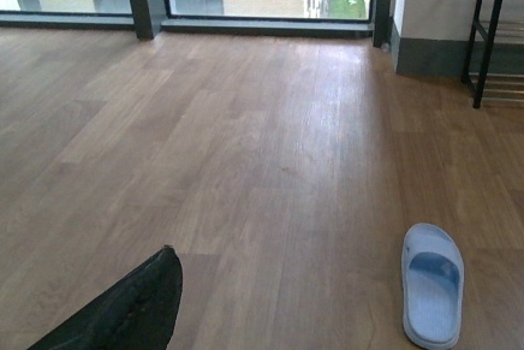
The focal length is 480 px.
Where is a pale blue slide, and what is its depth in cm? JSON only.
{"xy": [432, 261], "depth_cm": 73.9}
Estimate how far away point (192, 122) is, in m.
1.21
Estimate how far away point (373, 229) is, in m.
0.86
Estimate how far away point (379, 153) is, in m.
1.08
